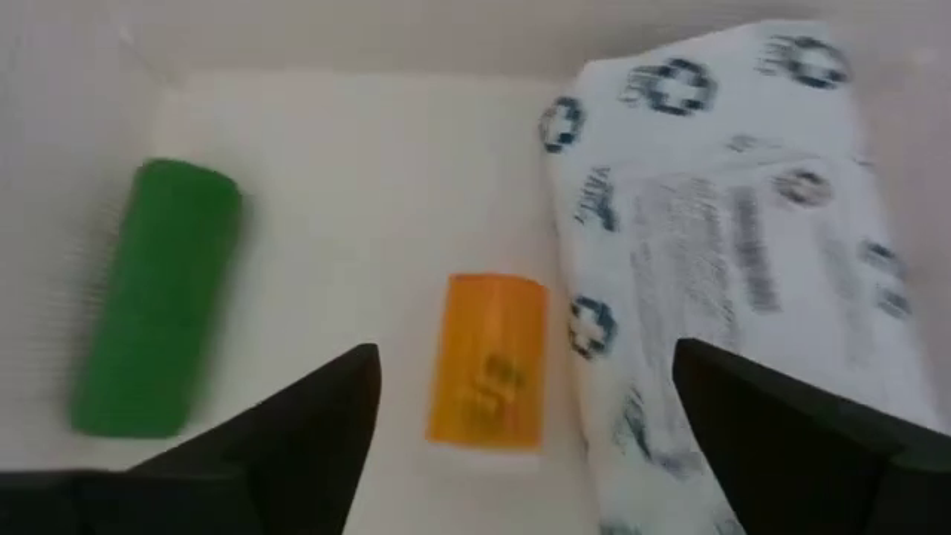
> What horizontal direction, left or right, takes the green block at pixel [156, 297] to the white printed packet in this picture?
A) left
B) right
B
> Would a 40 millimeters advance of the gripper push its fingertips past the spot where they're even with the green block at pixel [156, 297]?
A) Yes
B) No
B
